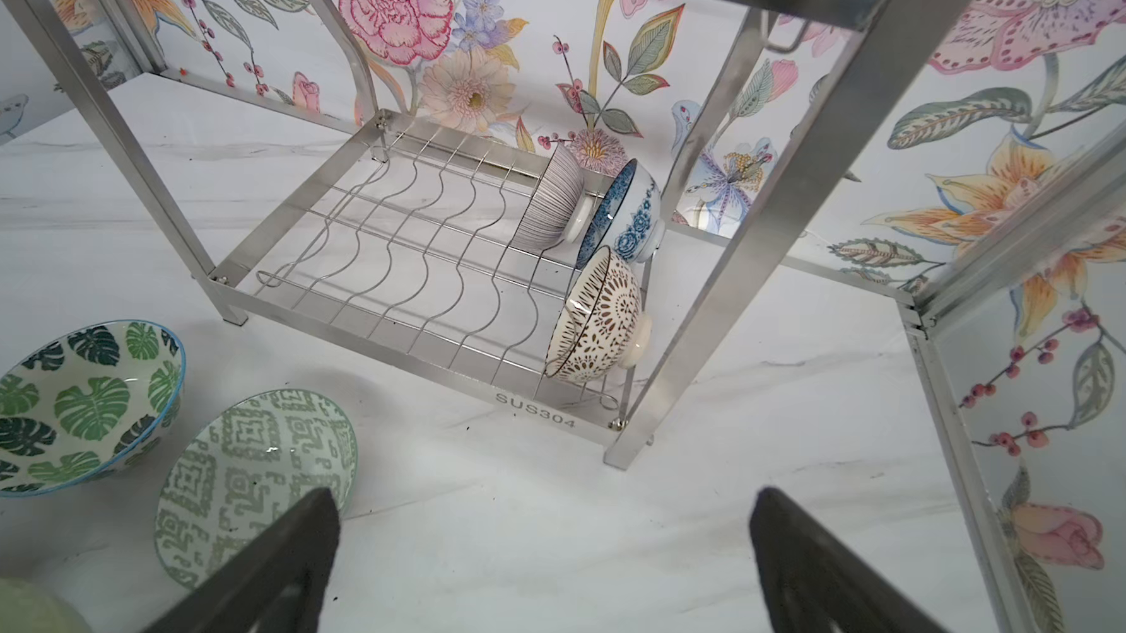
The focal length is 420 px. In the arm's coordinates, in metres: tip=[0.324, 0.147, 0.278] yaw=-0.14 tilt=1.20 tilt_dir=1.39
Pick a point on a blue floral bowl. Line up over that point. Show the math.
Blue floral bowl: pixel (626, 227)
Where the gripper would land: (497, 622)
Error right in the image ≈ 0.095 m
Error up in the image ≈ 0.255 m
Image right, in the arm's axes = (cos(yaw), sin(yaw)) = (cos(-0.14), sin(-0.14)) = (0.990, -0.140)
Image up, in the arm's axes = (-sin(yaw), cos(yaw)) = (0.140, 0.990)
Move = error right × image right + error up × image up = 0.095 × (0.990, -0.140) + 0.255 × (0.140, 0.990) = (0.130, 0.239) m
Goal = tip + move = (0.324, 0.147) + (0.130, 0.239) = (0.454, 0.386) m
Distance to move = √(0.130² + 0.239²) = 0.272 m
Lined up already (within 0.02 m)? 0.272 ≥ 0.02, so no
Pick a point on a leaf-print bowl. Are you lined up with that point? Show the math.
Leaf-print bowl: pixel (67, 419)
Where the gripper would land: (497, 622)
Error right in the image ≈ -0.341 m
Error up in the image ≈ 0.114 m
Image right, in the arm's axes = (cos(yaw), sin(yaw)) = (cos(-0.14), sin(-0.14)) = (0.990, -0.140)
Image up, in the arm's axes = (-sin(yaw), cos(yaw)) = (0.140, 0.990)
Move = error right × image right + error up × image up = -0.341 × (0.990, -0.140) + 0.114 × (0.140, 0.990) = (-0.322, 0.161) m
Goal = tip + move = (0.324, 0.147) + (-0.322, 0.161) = (0.002, 0.308) m
Distance to move = √((-0.322)² + 0.161²) = 0.360 m
Lined up (within 0.02 m)? 0.360 ≥ 0.02, so no
